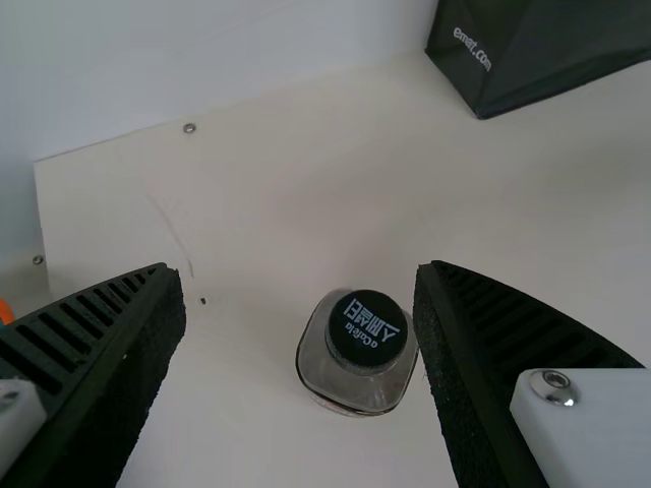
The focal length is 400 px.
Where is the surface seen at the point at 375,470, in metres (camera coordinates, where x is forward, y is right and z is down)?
(0.305, 0.039, 0.180)

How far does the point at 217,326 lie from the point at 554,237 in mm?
339

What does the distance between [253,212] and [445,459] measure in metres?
0.275

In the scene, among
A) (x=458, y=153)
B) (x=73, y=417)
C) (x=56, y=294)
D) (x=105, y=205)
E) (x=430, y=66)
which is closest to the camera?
(x=73, y=417)

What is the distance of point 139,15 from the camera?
1.121 feet

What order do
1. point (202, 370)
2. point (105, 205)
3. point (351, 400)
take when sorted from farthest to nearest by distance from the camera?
point (105, 205)
point (202, 370)
point (351, 400)

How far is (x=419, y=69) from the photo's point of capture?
0.493m

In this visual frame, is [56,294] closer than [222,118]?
Yes

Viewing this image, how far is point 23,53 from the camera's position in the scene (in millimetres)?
330

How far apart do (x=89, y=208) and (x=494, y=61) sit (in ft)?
1.471

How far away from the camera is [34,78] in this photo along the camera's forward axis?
350mm

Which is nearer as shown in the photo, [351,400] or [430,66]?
[351,400]

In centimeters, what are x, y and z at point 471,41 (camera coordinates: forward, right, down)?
(43.5, 16.1, -21.8)

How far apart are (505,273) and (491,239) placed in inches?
1.45

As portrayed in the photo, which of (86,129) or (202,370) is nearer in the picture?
(202,370)

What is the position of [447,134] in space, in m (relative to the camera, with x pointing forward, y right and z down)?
(0.449, 0.138, -0.117)

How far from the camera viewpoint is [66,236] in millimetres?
387

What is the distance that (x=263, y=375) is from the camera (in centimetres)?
33.4

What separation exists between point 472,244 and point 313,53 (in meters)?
0.275

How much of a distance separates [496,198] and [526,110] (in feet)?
0.447

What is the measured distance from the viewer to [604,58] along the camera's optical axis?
461mm

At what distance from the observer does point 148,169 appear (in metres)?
0.422

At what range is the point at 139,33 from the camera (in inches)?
13.94
